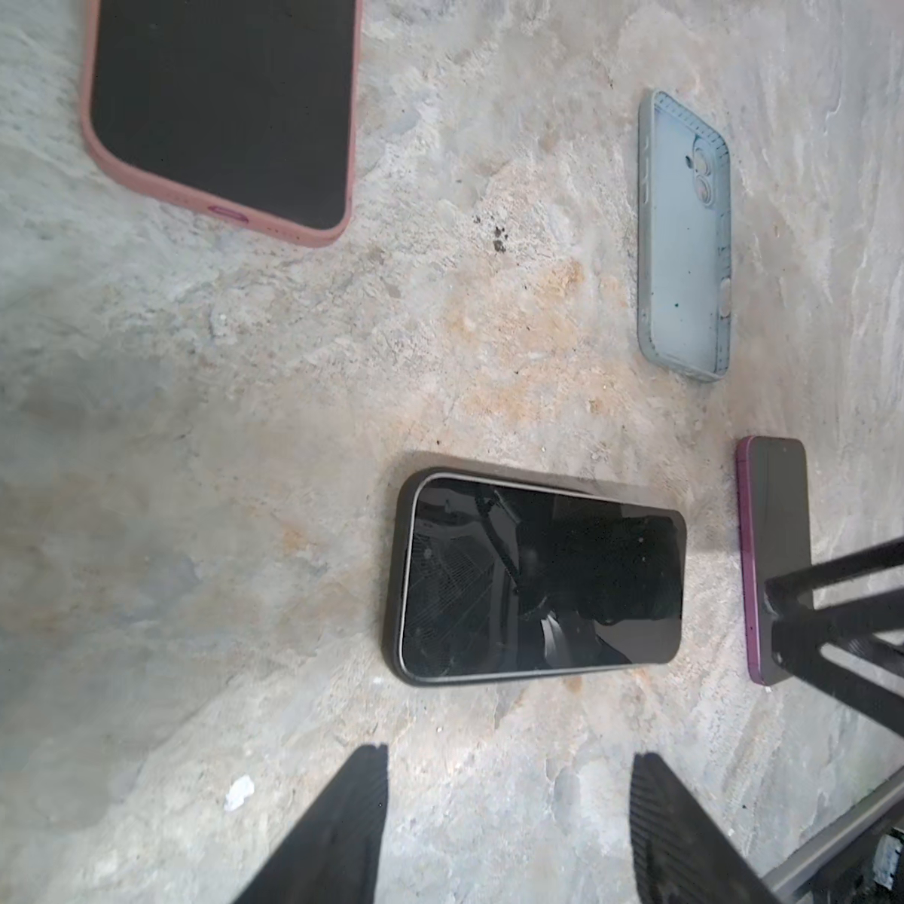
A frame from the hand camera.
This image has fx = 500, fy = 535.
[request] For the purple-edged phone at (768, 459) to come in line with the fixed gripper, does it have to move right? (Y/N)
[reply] N
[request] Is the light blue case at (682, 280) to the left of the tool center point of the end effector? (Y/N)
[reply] N
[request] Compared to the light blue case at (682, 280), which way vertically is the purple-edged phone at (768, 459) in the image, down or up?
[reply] Down
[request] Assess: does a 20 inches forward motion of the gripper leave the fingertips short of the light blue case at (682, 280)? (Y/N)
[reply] N
